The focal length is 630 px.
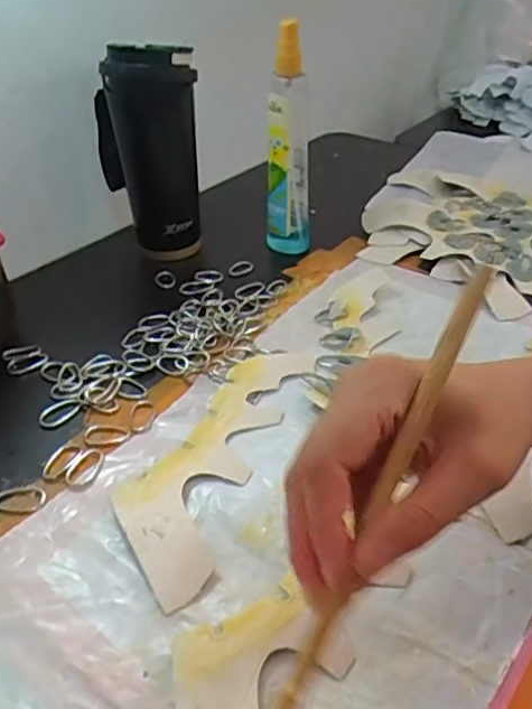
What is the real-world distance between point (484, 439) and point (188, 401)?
0.913ft

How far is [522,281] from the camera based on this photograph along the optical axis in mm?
616

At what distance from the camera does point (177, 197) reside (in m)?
0.645

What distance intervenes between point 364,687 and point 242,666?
0.199ft

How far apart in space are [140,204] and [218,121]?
5.17 inches

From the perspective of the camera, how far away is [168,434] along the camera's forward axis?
1.492ft

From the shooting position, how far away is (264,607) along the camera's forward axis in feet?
1.095

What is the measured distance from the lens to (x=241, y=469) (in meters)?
0.418

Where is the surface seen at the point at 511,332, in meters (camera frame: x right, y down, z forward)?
(0.210, -0.019, 0.543)

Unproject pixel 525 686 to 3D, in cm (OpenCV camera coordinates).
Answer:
(12.6, 16.1, 30.7)

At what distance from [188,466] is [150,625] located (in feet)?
0.357

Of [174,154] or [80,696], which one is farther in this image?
[174,154]

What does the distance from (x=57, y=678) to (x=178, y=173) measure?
468mm

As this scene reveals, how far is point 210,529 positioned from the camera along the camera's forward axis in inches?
15.13

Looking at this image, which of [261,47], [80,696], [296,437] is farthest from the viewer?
[261,47]

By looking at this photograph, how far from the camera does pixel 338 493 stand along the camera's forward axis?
0.227 metres

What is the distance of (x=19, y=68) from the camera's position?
1.938ft

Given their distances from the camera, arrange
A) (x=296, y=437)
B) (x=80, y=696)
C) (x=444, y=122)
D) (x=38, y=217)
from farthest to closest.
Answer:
(x=444, y=122)
(x=38, y=217)
(x=296, y=437)
(x=80, y=696)

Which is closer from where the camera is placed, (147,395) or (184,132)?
(147,395)

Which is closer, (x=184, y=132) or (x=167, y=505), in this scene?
(x=167, y=505)

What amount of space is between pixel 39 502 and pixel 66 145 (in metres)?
0.389

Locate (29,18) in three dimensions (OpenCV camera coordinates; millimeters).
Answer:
(-215, -305, 572)

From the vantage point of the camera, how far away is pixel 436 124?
1009 millimetres
